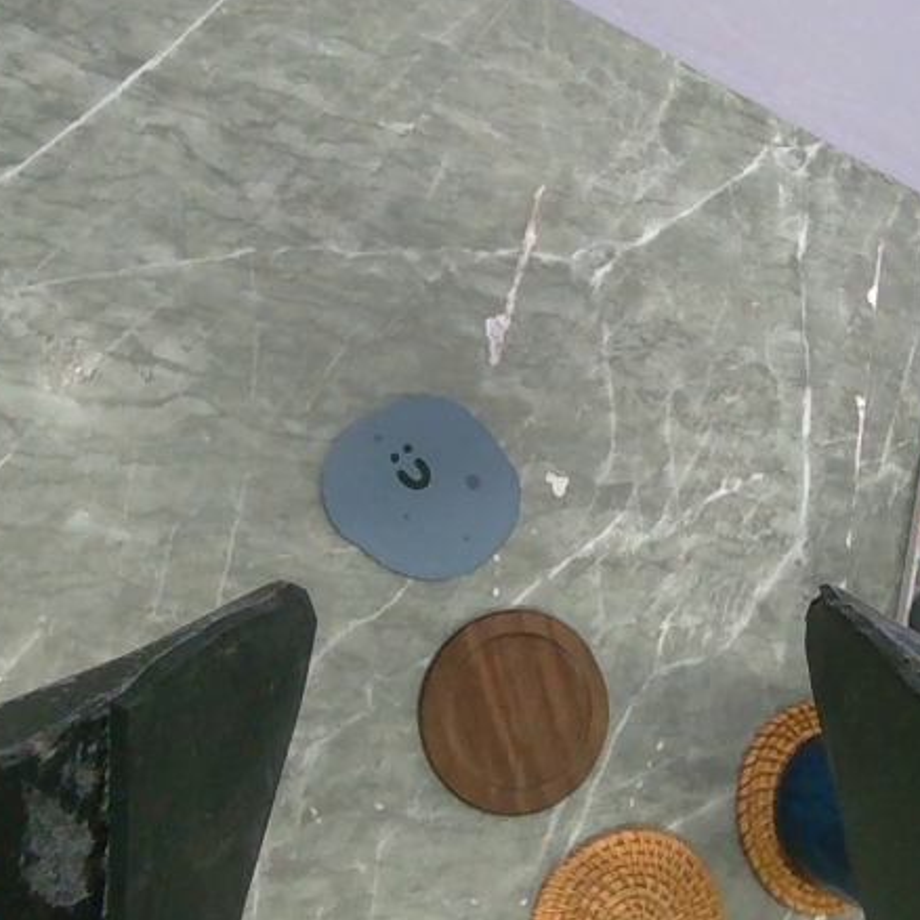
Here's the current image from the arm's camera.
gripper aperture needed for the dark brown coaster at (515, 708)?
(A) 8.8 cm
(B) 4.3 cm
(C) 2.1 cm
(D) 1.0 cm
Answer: (A)
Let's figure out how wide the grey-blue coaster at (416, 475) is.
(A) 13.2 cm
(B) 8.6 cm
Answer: (B)
